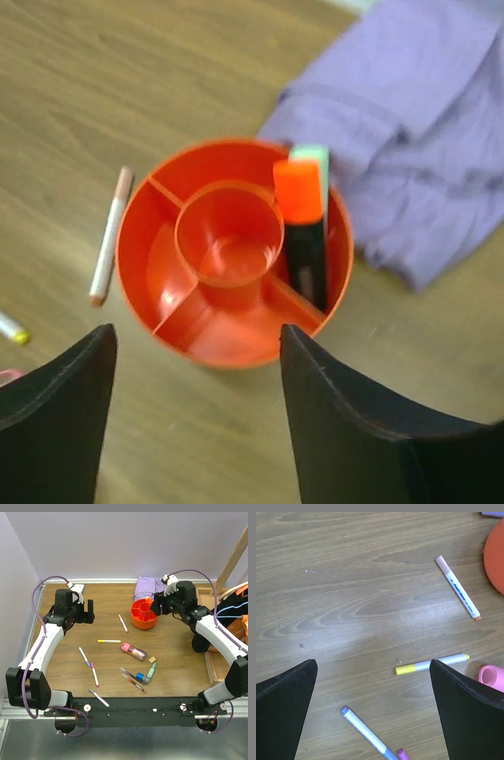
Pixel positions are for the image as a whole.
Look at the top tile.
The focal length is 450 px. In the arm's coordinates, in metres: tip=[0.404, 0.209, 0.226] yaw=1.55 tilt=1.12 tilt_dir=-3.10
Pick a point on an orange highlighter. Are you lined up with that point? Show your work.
Orange highlighter: pixel (299, 195)
Spot straight below the gripper: (243, 367)
Gap right in the picture ≈ 0.044 m
Gap up in the picture ≈ 0.092 m
Picture right, in the arm's axes = (cos(yaw), sin(yaw)) = (cos(1.55), sin(1.55)) = (0.021, 1.000)
Picture up, in the arm's axes = (-sin(yaw), cos(yaw)) = (-1.000, 0.021)
Move = gap right · picture right + gap up · picture up = 0.044 · (0.021, 1.000) + 0.092 · (-1.000, 0.021) = (-0.091, 0.046) m
New position = tip + move = (0.404, 0.209) + (-0.091, 0.046) = (0.313, 0.255) m
Length of the move = √((-0.091)² + 0.046²) = 0.102 m
Lined up (within 0.02 m)? 0.102 ≥ 0.02, so no
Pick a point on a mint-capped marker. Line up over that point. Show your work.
Mint-capped marker: pixel (311, 155)
Spot straight below the gripper: (243, 367)
Gap right in the picture ≈ 0.052 m
Gap up in the picture ≈ 0.115 m
Picture right, in the arm's axes = (cos(yaw), sin(yaw)) = (cos(1.55), sin(1.55)) = (0.021, 1.000)
Picture up, in the arm's axes = (-sin(yaw), cos(yaw)) = (-1.000, 0.021)
Move = gap right · picture right + gap up · picture up = 0.052 · (0.021, 1.000) + 0.115 · (-1.000, 0.021) = (-0.114, 0.054) m
New position = tip + move = (0.404, 0.209) + (-0.114, 0.054) = (0.290, 0.263) m
Length of the move = √((-0.114)² + 0.054²) = 0.126 m
Lined up before the move (within 0.02 m)? 0.126 ≥ 0.02, so no
